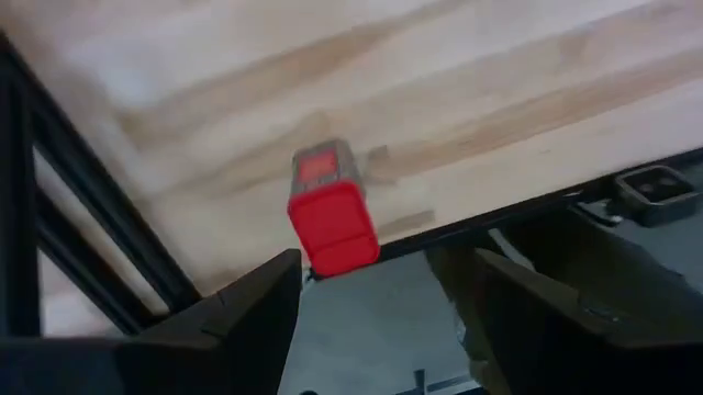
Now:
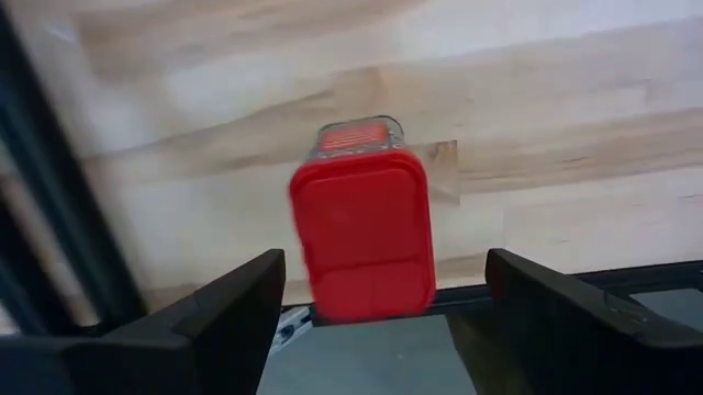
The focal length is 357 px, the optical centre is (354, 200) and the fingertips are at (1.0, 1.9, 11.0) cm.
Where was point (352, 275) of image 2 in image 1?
[331, 250]
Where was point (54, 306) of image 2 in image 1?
[135, 304]
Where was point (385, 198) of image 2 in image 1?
[341, 207]
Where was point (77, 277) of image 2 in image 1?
[148, 282]
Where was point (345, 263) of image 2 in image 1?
[326, 244]
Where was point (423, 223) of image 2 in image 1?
[364, 216]
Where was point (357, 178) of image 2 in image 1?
[324, 200]
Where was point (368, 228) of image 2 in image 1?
[335, 224]
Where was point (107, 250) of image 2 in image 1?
[163, 261]
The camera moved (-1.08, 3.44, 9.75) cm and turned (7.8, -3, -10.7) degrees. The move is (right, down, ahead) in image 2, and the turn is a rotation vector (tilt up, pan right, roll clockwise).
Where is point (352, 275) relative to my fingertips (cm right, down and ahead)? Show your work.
Same point in image 1: (331, 250)
Lens distortion: small
With the camera's turn undone = (331, 250) rotated by (-7.8, 3, 10.7) degrees = (336, 297)
Parallax in y = 297 - 275 = 22 px
Pixels from centre = 297 - 200 = 97 px
Depth = (focal length * move down - pixels from centre * move ahead) / parallax = (357 * 3.44 - 97 * 9.75) / 22 = (1228.08 - 945.75) / 22 = 282.33 / 22 = 12.8 cm
Right of the camera = (x - centre x) * depth / focal length = (352 - 354) * 12.8 / 357 = -0.1 cm
Down from the camera = (y - centre y) * depth / focal length = (275 - 200) * 12.8 / 357 = 2.7 cm
From the fingertips = (right, down, depth) - fingertips = (-0.1, 2.7, 12.8) - (1.0, 1.9, 11.0) = (-1.1, 0.8, 1.8) cm
Between the fingers? no
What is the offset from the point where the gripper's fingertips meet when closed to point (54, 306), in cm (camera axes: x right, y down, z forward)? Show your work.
Same point in image 1: (135, 304)
Lens distortion: small
With the camera's turn undone = (135, 304) rotated by (-7.8, 3, 10.7) degrees = (132, 312)
Parallax in x = 132 - 54 = 78 px
Pixels from centre = 132 - 354 = -222 px
Depth = (focal length * move right - pixels from centre * move ahead) / parallax = (357 * (-1.08) - (-222) * 9.75) / 78 = (-385.56 - (-2164.5)) / 78 = 1778.94 / 78 = 22.8 cm
Right of the camera ≈ -19.5 cm
Down from the camera ≈ 6.8 cm
From the fingertips = (right, down, depth) - fingertips = (-19.5, 6.8, 22.8) - (1.0, 1.9, 11.0) = (-20.5, 4.9, 11.8) cm
Between the fingers? no
